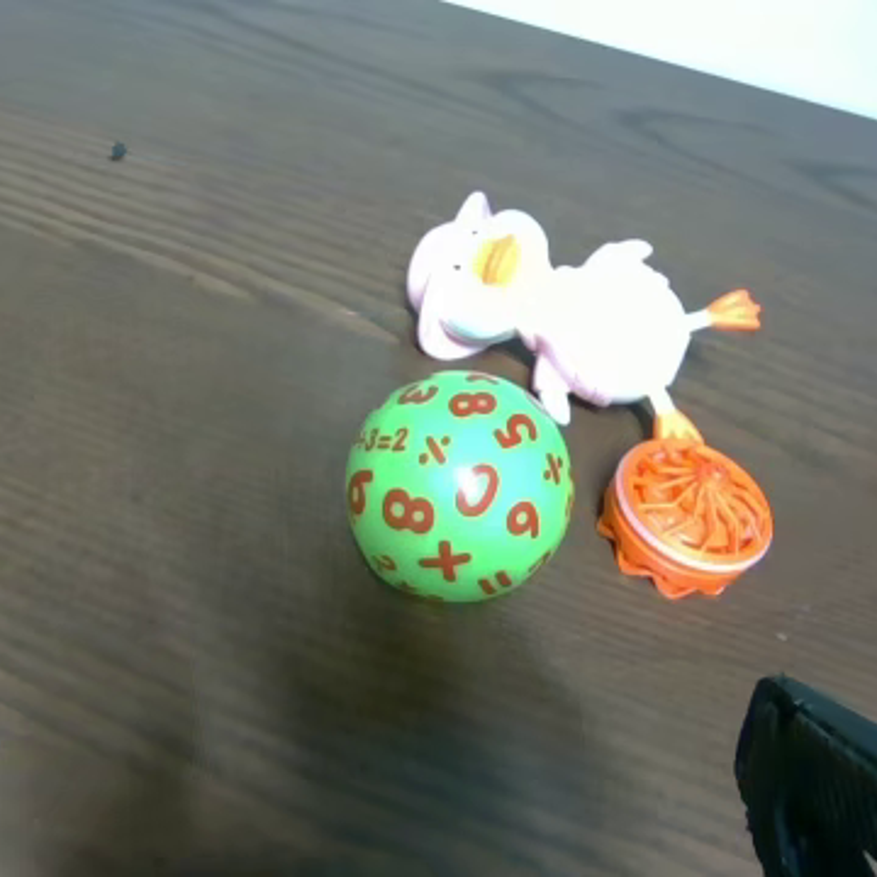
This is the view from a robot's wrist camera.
Q: I want to know how far the green ball is from the camera. Answer in a sentence.
A: The distance between the lens and the green ball is 20.1 cm.
Q: Is the green ball right of the gripper or left of it? Answer in a sentence.
A: With respect to the fingers, the green ball is located on the right.
Q: Say how far the tool tip is from the orange ribbed wheel. Answer in a sentence.
A: From the end effector fingertips to the orange ribbed wheel it is 18.7 cm.
